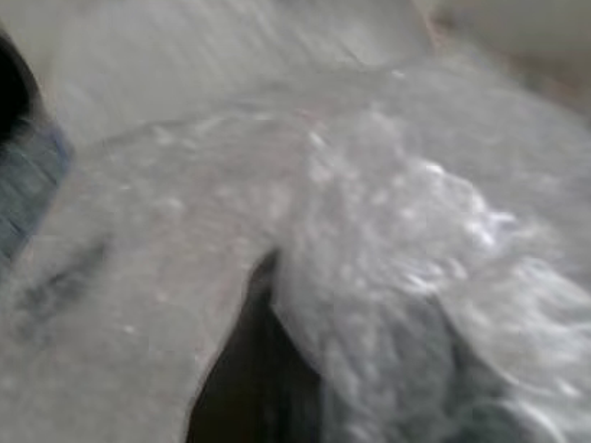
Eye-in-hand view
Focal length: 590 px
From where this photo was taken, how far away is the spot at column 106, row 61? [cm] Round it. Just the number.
79
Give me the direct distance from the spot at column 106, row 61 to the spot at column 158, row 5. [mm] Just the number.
109
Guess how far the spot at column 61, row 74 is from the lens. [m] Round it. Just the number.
0.79
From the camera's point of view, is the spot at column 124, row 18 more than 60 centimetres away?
yes
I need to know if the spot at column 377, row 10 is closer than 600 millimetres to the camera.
no
